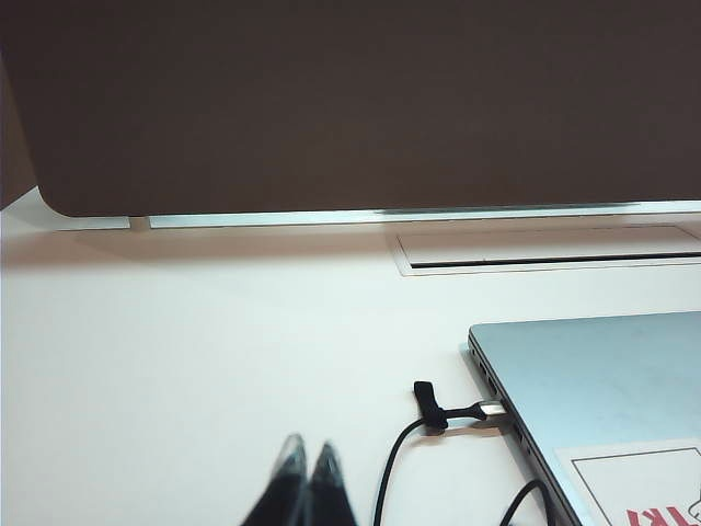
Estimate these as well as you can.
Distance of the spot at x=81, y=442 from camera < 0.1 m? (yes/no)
no

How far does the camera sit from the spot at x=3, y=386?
0.359 m

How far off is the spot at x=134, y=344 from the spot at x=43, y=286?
0.159 m

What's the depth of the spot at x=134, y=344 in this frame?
0.408 m

